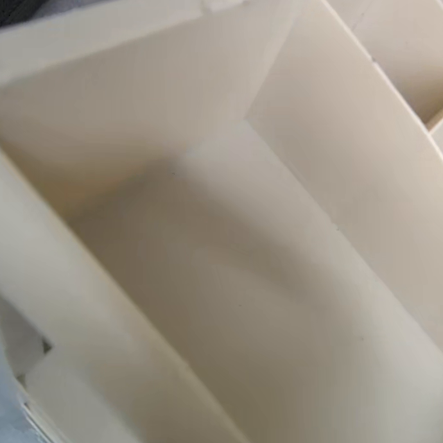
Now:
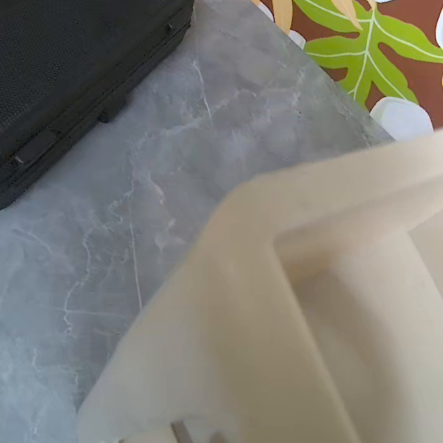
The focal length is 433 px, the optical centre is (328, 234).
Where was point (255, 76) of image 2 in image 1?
hidden
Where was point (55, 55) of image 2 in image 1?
out of view
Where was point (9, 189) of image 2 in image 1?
out of view
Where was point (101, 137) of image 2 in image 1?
out of view
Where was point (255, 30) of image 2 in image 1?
out of view
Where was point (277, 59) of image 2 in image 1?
out of view
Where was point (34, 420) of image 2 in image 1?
out of view
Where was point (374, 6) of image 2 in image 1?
out of view
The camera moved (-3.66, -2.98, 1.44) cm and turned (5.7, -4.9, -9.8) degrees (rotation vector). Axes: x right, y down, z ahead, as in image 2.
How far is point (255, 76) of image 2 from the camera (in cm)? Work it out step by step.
Same point in image 1: hidden, so can't triangulate
Depth ≈ 45.2 cm
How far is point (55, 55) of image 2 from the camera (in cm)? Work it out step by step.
Same point in image 1: out of view, so can't triangulate
Depth ≈ 28.0 cm
